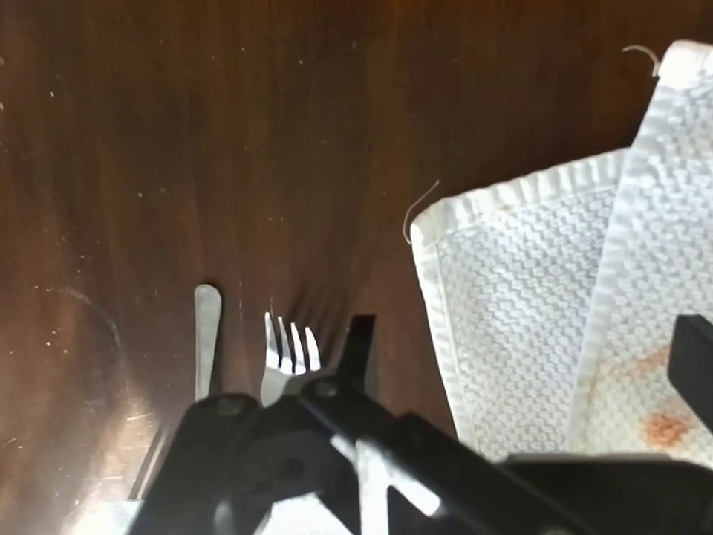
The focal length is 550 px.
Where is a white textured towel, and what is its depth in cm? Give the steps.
Position in the image: (517, 319)
Edge pixels: (419, 277), (589, 310)
Span in pixels = √((589 − 419)² + (310 − 277)²) = 173 px
Actual span ≈ 6.4 cm
Distance = focal length × actual span ÷ span in pixels = 550 × 6.4 ÷ 173 = 20.3 cm
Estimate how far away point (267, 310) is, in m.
0.24
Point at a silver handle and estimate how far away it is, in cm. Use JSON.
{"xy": [207, 335], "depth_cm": 25.7}
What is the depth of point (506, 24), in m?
0.18
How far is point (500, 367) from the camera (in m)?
0.22
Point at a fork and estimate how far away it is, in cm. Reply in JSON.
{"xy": [291, 356], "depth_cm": 24.7}
